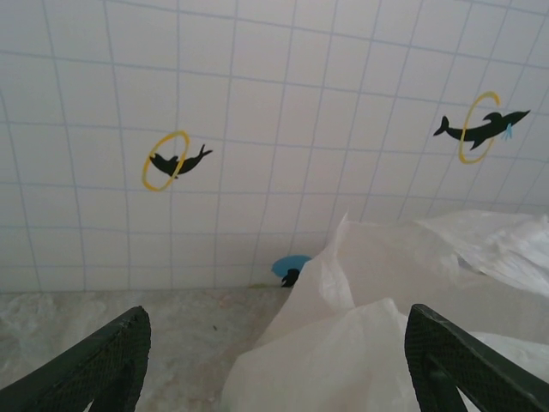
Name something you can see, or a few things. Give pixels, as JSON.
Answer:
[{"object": "bag", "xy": [386, 335]}]

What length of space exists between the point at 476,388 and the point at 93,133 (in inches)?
20.39

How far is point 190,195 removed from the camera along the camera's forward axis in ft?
1.791

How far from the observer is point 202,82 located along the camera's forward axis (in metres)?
0.467

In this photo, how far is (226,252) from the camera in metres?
0.614

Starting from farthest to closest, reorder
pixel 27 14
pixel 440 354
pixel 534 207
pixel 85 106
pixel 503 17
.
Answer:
pixel 534 207 → pixel 503 17 → pixel 85 106 → pixel 27 14 → pixel 440 354

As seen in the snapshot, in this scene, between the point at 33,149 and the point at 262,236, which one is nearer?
the point at 33,149

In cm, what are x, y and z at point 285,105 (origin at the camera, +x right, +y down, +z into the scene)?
(1.8, -15.4, 50.5)

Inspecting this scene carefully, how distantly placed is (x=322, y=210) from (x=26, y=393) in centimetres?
56.8

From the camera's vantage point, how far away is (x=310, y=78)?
19.41 inches

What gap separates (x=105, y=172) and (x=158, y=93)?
5.66 inches

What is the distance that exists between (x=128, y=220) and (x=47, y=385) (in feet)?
1.713

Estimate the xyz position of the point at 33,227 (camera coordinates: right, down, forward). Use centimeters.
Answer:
(-37.4, 3.0, 51.9)

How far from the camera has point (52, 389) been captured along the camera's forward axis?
6.1 cm

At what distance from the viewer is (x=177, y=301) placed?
0.582 metres

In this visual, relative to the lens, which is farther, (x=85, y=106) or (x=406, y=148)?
(x=406, y=148)

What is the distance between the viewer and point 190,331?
53.0 cm

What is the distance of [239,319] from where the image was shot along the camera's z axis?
56.7 cm
